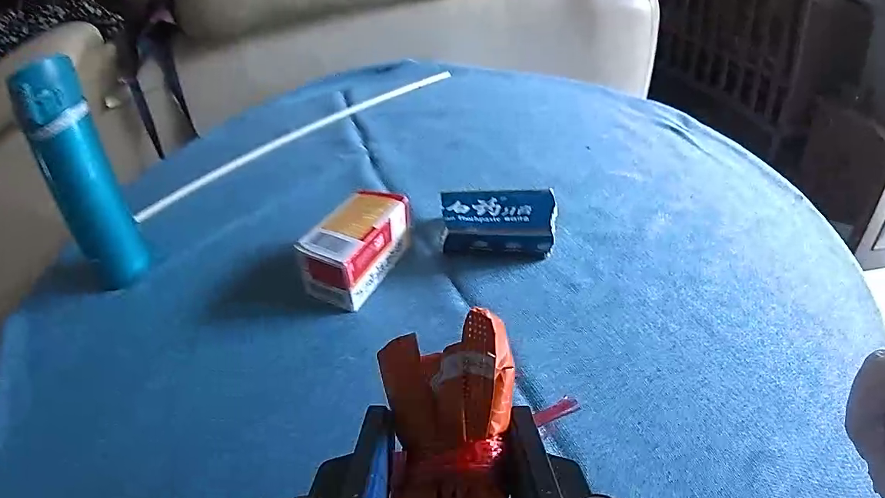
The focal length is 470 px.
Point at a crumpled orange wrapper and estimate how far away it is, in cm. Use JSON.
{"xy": [448, 426], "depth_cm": 10.9}
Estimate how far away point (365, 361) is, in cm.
30.4
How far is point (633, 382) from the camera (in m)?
0.28
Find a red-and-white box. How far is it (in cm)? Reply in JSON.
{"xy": [352, 249], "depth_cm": 31.3}
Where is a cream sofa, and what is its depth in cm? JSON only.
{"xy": [407, 1], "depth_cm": 64.9}
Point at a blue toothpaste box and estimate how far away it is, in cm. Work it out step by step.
Pixel: (498, 222)
Endpoints: (444, 226), (554, 222)
Apparent span = √((554 − 444)² + (226 − 222)²) = 110 px
Actual span ≈ 8.1 cm
Distance from the camera = focal length × actual span ÷ apparent span = 470 × 8.1 ÷ 110 = 34.6 cm
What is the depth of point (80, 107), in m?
0.28
